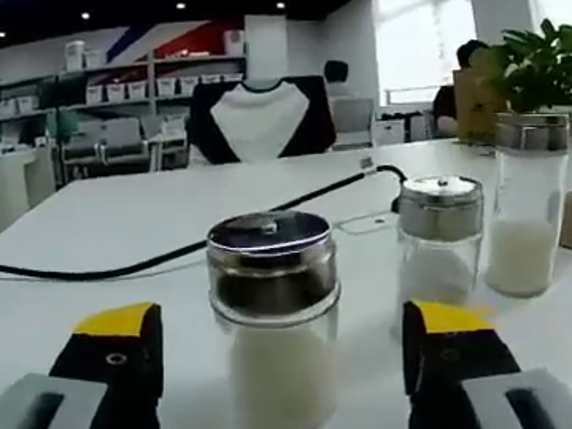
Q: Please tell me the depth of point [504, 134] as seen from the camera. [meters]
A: ~0.17 meters
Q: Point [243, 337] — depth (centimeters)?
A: ~10 centimeters
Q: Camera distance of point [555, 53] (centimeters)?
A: ~57 centimeters
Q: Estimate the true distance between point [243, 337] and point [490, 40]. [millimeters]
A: ~3115 millimeters
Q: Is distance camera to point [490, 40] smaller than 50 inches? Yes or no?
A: no
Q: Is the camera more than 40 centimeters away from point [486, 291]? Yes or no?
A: no
